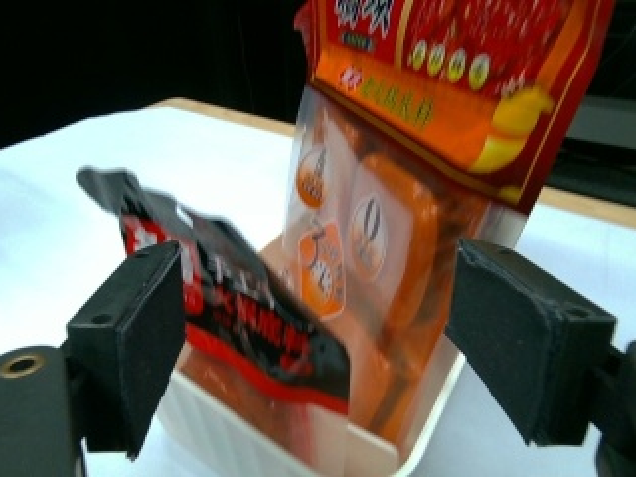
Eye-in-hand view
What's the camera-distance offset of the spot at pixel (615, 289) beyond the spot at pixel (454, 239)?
19.1 centimetres

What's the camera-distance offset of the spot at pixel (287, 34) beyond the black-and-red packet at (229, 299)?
146.6 centimetres

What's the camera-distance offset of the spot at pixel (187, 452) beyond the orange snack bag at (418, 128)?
6.3 centimetres

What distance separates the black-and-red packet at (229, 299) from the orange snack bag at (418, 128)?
9.1 centimetres

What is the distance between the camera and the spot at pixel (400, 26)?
17.6 centimetres

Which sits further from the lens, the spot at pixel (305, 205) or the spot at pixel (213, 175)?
The spot at pixel (213, 175)

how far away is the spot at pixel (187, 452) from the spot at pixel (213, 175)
32.9 centimetres

